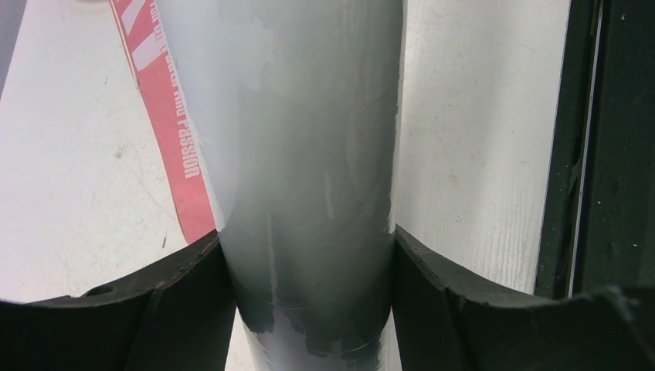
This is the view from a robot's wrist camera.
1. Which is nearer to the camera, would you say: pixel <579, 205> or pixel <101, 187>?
pixel <579, 205>
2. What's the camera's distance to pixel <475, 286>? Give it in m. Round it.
0.08
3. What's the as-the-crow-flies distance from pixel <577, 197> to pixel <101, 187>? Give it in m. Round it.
0.49
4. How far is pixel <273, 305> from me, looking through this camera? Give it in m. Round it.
0.10
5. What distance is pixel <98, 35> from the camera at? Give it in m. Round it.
0.44
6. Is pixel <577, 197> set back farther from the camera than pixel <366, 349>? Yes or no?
Yes.
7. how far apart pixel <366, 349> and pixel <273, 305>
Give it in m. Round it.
0.04
